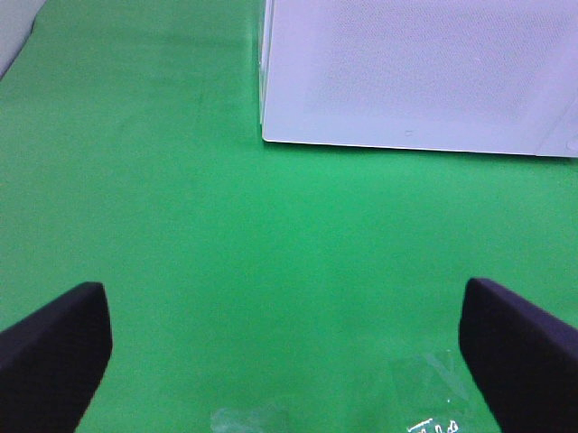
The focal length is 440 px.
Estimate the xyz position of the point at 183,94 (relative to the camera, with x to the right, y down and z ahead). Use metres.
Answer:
(-0.135, -0.134, 0.583)

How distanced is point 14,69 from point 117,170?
9.80 inches

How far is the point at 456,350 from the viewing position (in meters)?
0.377

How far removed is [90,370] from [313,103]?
40.4cm

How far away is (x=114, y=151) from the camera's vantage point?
0.506 metres

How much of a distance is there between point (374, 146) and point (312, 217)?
13.0 centimetres

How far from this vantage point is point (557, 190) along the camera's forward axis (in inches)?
20.21

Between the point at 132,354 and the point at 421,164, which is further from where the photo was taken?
the point at 421,164

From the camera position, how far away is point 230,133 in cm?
53.9

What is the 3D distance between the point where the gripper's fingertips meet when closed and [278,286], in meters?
0.288

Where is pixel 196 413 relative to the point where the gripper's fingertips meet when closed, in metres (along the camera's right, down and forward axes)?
(-0.067, 0.128, 0.210)

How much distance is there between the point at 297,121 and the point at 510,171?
0.260 meters

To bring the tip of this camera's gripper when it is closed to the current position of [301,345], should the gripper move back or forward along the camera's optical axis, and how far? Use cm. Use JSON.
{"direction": "forward", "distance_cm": 24.9}

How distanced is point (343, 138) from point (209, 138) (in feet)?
0.519

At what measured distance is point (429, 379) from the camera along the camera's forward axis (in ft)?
1.179

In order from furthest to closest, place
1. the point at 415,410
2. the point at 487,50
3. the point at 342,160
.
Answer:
the point at 342,160 → the point at 487,50 → the point at 415,410

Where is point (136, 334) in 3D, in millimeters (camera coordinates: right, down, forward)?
(-123, 112, 367)

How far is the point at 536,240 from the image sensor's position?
464mm

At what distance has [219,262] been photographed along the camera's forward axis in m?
0.418

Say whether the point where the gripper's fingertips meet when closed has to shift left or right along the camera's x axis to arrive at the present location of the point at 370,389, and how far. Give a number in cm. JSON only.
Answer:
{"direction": "right", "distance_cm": 6.5}

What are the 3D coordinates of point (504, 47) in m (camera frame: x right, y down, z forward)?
(0.213, -0.147, 0.441)

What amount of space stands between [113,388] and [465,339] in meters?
0.301

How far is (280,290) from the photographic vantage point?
1.322 ft

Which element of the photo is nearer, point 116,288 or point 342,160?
point 116,288

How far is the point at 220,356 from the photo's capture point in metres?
0.359

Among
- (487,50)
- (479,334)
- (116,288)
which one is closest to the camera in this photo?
(479,334)

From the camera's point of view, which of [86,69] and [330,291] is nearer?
[330,291]
